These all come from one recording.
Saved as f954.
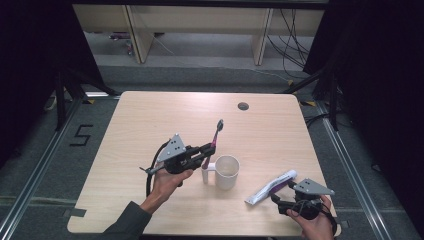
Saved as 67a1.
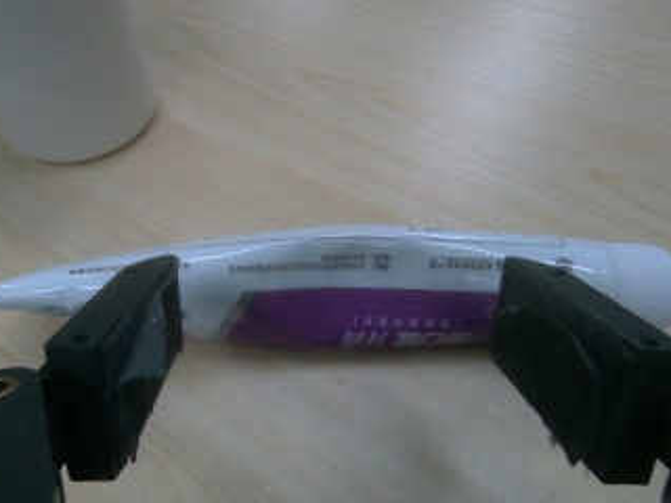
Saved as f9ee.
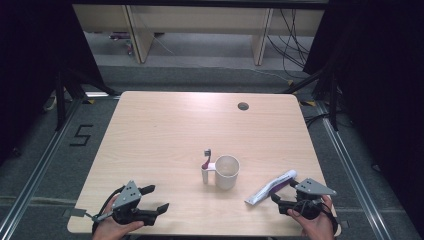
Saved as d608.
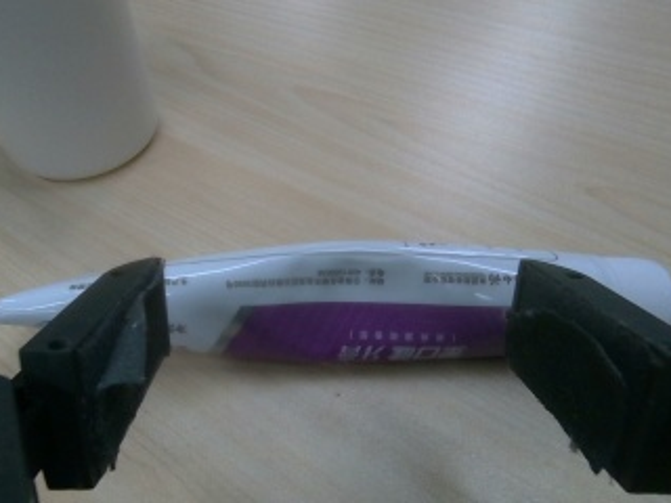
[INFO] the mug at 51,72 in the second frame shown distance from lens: 155mm
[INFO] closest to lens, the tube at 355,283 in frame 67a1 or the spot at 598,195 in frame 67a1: The tube at 355,283 in frame 67a1
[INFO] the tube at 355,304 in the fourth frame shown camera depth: 133mm
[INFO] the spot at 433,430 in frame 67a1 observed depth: 133mm
